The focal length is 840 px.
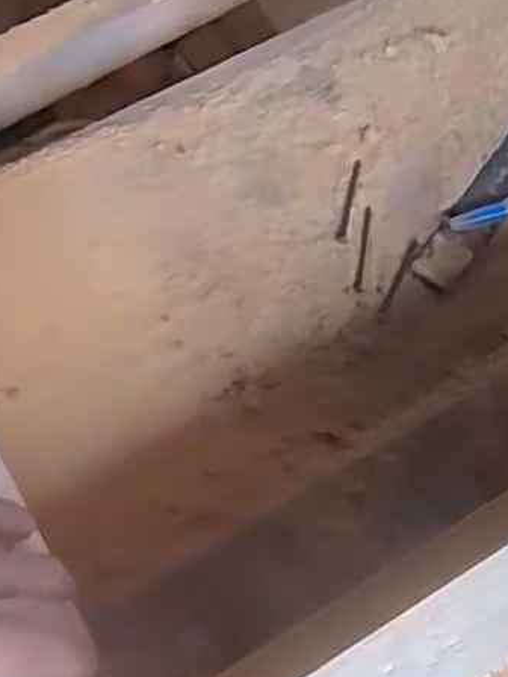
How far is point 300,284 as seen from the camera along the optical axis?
44.1 centimetres

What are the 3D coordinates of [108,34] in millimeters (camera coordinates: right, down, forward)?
(-91, -190, 534)

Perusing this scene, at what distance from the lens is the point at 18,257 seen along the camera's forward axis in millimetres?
450

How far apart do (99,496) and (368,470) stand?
0.429 feet

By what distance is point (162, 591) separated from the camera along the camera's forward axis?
1.201 ft

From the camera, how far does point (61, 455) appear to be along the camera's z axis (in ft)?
1.363

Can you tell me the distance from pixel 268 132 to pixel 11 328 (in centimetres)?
17.7

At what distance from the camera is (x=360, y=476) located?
14.72 inches

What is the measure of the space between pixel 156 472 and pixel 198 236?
12.8 centimetres

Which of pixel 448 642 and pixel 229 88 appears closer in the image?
pixel 448 642

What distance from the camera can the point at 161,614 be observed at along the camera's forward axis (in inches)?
14.25

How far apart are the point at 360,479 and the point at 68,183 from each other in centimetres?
23.0

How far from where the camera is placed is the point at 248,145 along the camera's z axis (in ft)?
1.551

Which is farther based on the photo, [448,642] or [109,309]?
[109,309]

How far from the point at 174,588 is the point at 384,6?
355mm

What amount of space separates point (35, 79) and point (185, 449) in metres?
0.262

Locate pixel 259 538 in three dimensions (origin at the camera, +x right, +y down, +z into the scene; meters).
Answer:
(0.002, 0.088, 0.368)

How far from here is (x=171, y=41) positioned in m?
0.572

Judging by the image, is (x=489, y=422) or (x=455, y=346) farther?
(x=455, y=346)

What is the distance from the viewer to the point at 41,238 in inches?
17.91

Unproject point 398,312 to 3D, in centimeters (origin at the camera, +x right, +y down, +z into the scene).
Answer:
(7.5, -1.4, 43.7)

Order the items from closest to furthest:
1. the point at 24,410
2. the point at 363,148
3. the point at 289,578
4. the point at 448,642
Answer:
the point at 448,642 < the point at 289,578 < the point at 24,410 < the point at 363,148

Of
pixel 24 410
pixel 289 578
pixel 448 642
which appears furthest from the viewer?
pixel 24 410
